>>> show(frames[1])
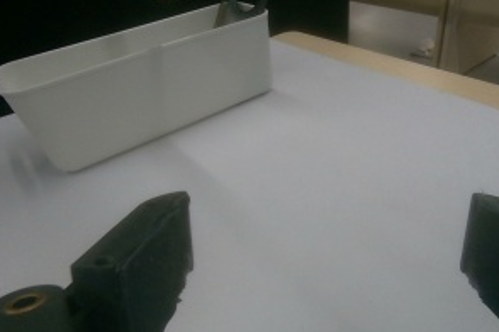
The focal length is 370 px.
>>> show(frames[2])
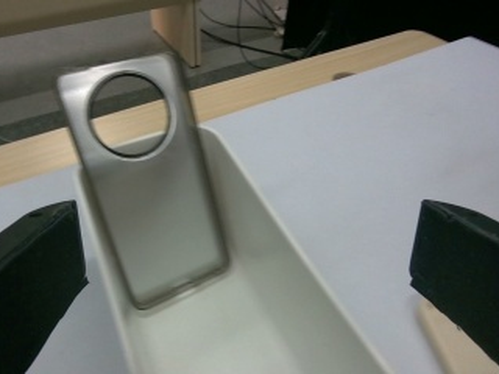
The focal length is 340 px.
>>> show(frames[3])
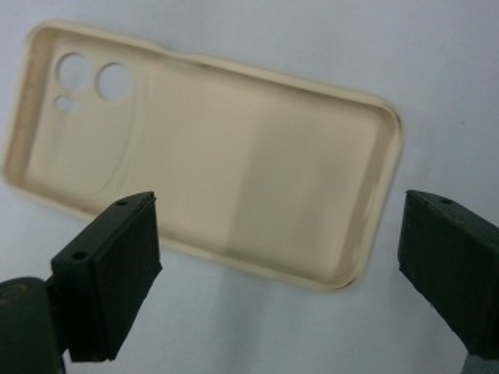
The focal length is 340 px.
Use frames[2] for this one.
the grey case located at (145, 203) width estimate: 2.9 in
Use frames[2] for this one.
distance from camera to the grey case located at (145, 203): 8.9 in
